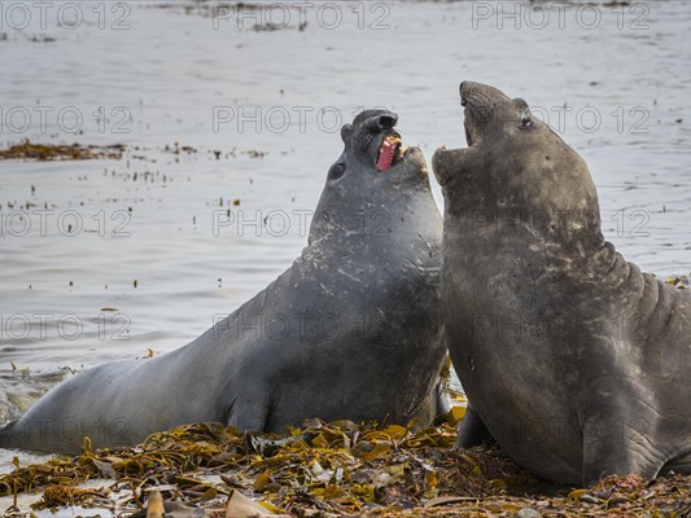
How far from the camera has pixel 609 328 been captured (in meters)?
12.5

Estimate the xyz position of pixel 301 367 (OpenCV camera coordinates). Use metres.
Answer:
(-0.24, 0.60, 15.55)

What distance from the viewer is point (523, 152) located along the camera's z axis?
42.6 feet

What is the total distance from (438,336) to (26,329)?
1012 centimetres

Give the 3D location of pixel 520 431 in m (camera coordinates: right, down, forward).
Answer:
(0.79, 0.78, 12.72)

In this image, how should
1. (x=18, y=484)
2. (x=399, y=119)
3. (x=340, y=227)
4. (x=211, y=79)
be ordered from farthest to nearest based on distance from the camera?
1. (x=211, y=79)
2. (x=399, y=119)
3. (x=340, y=227)
4. (x=18, y=484)

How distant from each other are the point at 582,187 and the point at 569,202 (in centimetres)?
13

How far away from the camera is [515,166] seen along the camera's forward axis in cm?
1297

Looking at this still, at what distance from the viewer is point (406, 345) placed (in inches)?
609

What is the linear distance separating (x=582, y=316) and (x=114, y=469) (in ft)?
8.39

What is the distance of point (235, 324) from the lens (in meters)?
16.7

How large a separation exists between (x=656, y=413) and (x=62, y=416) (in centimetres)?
740

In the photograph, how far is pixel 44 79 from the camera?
6905 centimetres

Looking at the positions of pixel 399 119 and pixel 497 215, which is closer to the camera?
pixel 497 215

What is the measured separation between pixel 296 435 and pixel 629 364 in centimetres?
258

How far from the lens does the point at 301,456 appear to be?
13078 mm

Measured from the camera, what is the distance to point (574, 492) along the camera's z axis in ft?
37.8

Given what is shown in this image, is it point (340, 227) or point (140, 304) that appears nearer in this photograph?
point (340, 227)

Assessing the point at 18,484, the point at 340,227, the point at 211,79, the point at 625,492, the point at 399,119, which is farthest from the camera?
the point at 211,79

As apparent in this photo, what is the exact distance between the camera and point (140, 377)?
1797 cm

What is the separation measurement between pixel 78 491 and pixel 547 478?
2233mm

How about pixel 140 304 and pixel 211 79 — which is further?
pixel 211 79

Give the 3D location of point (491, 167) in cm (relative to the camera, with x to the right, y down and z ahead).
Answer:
(67, -42, 1300)
